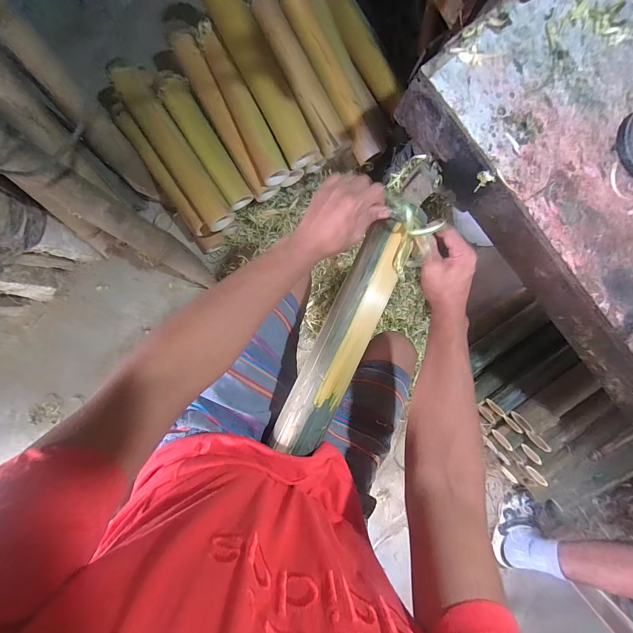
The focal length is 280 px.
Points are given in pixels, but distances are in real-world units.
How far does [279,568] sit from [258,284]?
270mm

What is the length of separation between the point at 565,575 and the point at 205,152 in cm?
155.2

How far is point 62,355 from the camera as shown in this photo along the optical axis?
821 mm

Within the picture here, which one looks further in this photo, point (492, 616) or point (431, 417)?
point (431, 417)

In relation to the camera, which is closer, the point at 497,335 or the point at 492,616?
the point at 492,616

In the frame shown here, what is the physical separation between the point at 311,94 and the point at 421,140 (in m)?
0.328

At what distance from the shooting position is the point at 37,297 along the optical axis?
0.763 metres

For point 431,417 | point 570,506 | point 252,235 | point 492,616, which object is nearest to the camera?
point 492,616

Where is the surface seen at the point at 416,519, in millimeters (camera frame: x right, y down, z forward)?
(109, 219, 306)

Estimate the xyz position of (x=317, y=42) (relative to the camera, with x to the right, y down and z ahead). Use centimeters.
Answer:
(0.2, -63.4, 65.3)

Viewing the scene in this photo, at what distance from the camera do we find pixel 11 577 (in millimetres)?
135

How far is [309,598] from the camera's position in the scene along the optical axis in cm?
21.8

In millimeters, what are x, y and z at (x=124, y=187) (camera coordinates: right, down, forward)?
(-514, -346, 758)

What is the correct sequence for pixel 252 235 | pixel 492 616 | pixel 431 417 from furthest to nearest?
pixel 252 235
pixel 431 417
pixel 492 616

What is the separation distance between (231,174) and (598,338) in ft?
2.835

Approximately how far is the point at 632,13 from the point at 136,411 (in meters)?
0.864

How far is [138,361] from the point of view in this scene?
0.257m

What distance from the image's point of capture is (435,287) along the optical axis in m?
0.402

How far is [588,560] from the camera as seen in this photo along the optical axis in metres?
0.772

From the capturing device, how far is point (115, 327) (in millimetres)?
842

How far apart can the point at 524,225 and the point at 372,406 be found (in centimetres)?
40.0

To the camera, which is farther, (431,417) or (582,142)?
(582,142)

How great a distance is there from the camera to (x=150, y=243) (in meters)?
0.693
